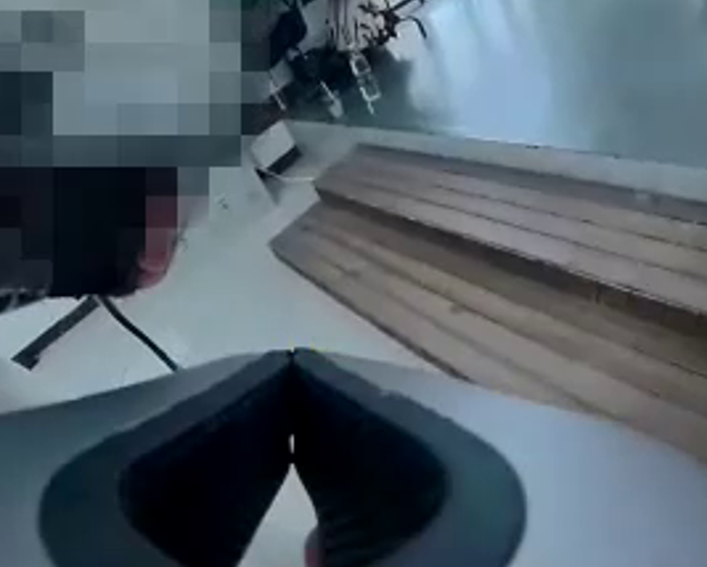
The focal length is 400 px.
Find the steps. Give the pixel, then the depth in m. Answer: column 612, row 282, 0.95 m
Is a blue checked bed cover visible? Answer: no
